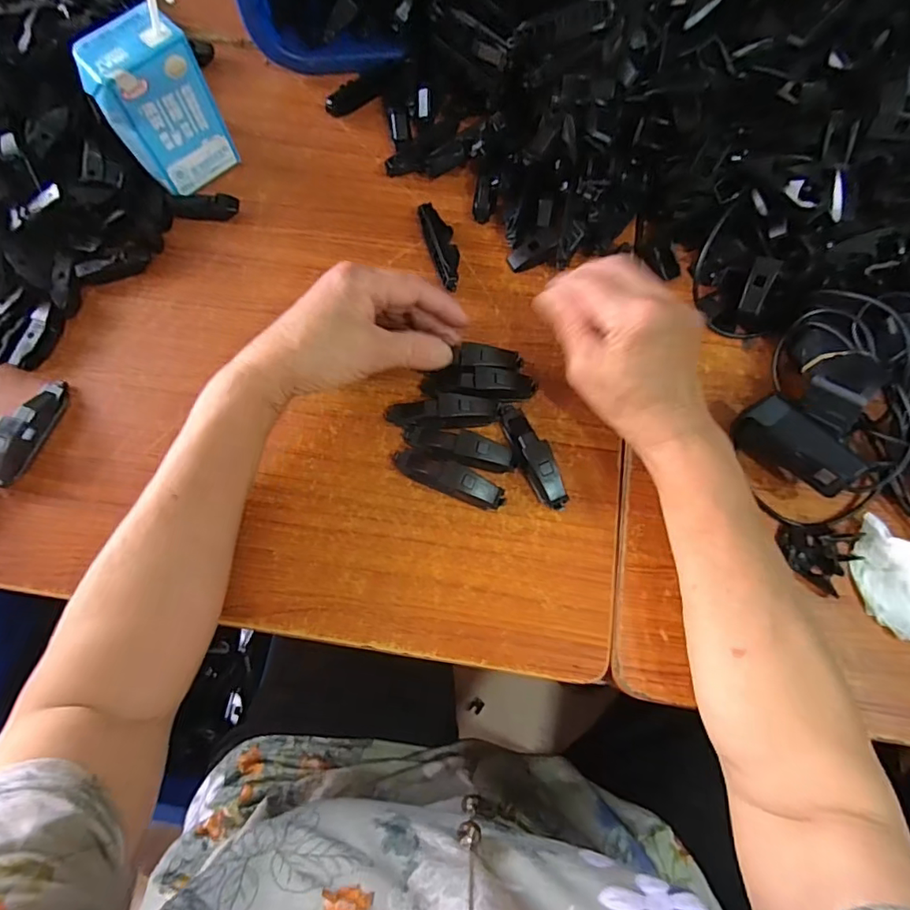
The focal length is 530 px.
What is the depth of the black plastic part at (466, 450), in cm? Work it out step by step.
Edge pixels: (404, 431), (515, 463)
True size ≈ 8.0 cm
Size in pixels = √((515 - 404)² + (463 - 431)²) = 116 px
Distance = focal length × true size / size in pixels = 530 × 8.0 / 116 = 36.6 cm
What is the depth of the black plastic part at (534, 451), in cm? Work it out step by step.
Edge pixels: (513, 404), (556, 510)
True size ≈ 7.9 cm
Size in pixels = √((556 - 513)² + (510 - 404)²) = 114 px
Distance = focal length × true size / size in pixels = 530 × 7.9 / 114 = 36.7 cm
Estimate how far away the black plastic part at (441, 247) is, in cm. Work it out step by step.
Edge pixels: (428, 203), (453, 291)
True size ≈ 7.3 cm
Size in pixels = √((453 - 428)² + (291 - 203)²) = 91 px
Distance = focal length × true size / size in pixels = 530 × 7.3 / 91 = 42.5 cm
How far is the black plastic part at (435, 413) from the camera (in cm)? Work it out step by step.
Edge pixels: (385, 410), (497, 410)
True size ≈ 8.0 cm
Size in pixels = 497 - 385 = 112 px
Distance = focal length × true size / size in pixels = 530 × 8.0 / 112 = 37.9 cm
